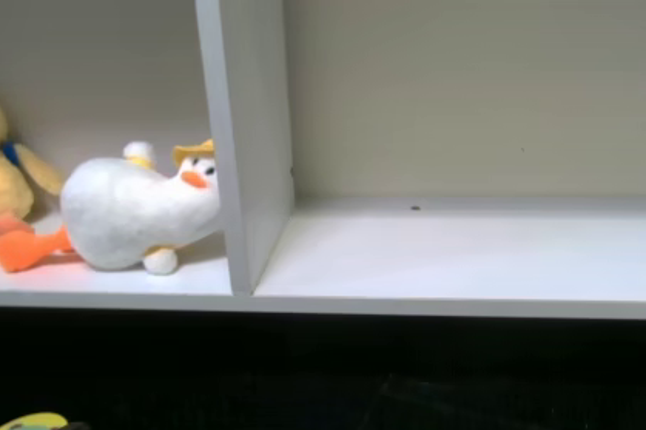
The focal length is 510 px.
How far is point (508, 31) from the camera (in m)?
0.411
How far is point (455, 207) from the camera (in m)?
0.452
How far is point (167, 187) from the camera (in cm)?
33.9
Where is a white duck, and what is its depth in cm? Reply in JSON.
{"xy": [137, 215], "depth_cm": 33.4}
